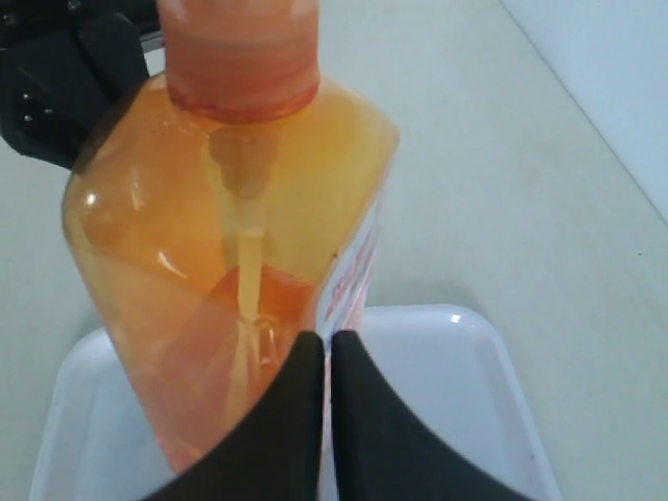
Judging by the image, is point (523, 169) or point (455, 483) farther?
point (523, 169)

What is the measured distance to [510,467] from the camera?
0.28 m

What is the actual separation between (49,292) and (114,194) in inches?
9.82

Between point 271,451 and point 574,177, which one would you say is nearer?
point 271,451

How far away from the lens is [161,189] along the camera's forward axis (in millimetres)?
120

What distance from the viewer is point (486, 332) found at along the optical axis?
335 millimetres

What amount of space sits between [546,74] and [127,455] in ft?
1.75

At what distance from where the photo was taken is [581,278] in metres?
0.38

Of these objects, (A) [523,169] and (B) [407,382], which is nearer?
(B) [407,382]

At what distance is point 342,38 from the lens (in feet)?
1.91

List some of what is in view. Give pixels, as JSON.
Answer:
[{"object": "bottle", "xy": [230, 209]}]

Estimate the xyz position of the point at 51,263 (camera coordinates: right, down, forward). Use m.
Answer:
(-0.186, 0.024, 0.343)

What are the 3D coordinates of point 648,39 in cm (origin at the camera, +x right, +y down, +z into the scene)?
(26.8, -16.0, 44.0)

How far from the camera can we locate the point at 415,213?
0.41m

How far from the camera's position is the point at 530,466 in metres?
0.28

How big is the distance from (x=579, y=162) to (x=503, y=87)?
0.12m

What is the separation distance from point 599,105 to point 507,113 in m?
0.09

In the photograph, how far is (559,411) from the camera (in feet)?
1.01
